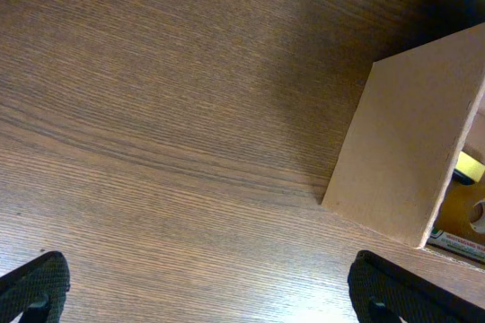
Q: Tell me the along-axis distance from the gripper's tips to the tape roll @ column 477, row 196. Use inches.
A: 6.2 inches.
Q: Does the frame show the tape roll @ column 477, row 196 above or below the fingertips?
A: Above.
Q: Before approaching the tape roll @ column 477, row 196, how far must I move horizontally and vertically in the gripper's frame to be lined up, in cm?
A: Right: 24.7 centimetres, down: 7.6 centimetres.
